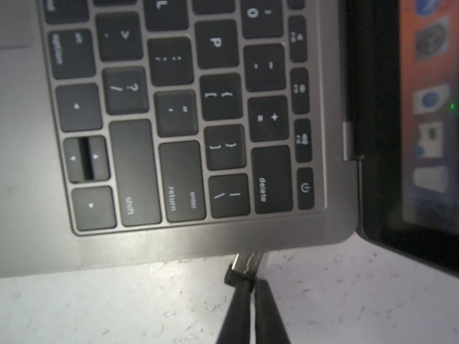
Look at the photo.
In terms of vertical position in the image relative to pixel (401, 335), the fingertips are further up.
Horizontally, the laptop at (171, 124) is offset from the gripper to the left.
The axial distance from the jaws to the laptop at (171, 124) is 2.3 cm.
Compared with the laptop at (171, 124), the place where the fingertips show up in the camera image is lower.
